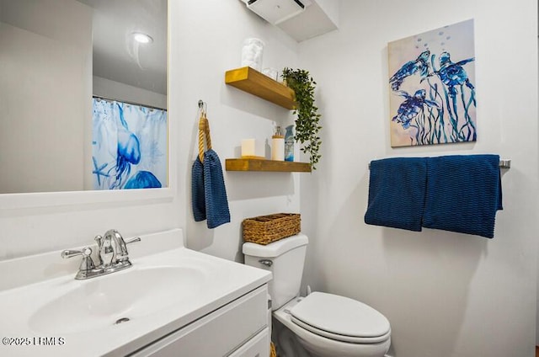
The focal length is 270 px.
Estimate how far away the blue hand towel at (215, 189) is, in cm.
112.7
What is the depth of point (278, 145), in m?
1.526
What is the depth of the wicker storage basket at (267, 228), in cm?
136.9
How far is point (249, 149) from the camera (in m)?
1.302
